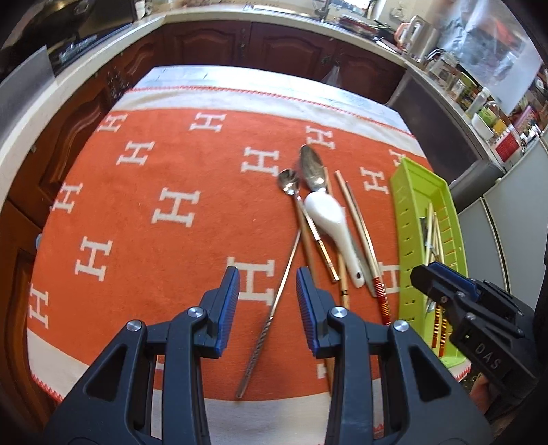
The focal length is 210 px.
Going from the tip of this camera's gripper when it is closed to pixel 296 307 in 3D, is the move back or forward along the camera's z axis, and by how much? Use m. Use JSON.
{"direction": "forward", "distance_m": 0.058}

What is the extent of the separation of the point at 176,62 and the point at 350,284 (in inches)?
39.22

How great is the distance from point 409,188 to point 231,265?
0.248 meters

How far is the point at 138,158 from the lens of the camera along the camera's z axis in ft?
0.776

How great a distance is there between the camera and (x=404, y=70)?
698mm

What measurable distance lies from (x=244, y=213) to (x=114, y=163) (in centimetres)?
19.6

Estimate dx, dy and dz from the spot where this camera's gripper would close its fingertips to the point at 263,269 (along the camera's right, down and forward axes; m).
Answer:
(-0.005, 0.018, 0.072)

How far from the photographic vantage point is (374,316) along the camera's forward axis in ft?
0.639

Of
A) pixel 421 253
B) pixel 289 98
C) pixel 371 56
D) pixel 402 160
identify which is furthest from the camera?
pixel 371 56

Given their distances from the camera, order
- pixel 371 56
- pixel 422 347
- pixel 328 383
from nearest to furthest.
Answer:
pixel 422 347, pixel 328 383, pixel 371 56

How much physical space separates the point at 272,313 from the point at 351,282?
0.094m

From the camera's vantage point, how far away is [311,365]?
0.532 ft

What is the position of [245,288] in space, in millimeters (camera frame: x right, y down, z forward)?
(-21, 69, 190)

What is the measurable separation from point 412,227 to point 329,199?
0.116 metres

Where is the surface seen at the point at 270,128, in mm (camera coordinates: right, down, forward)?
(4, -133, 303)

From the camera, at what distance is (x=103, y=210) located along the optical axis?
19.4cm

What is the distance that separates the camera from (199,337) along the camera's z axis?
0.066 m

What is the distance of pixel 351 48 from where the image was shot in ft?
2.156

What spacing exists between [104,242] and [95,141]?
188mm

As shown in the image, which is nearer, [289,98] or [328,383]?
[328,383]

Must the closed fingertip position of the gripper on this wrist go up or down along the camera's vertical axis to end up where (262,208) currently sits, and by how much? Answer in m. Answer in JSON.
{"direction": "up", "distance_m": 0.042}

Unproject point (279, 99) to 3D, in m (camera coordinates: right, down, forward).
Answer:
(0.021, -0.216, 0.351)

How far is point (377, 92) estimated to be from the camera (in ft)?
2.799

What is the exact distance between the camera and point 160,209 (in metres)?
0.211

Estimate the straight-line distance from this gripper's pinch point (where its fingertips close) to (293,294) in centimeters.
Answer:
8.2

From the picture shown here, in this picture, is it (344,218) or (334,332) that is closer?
(334,332)

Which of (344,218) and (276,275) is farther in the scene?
(344,218)
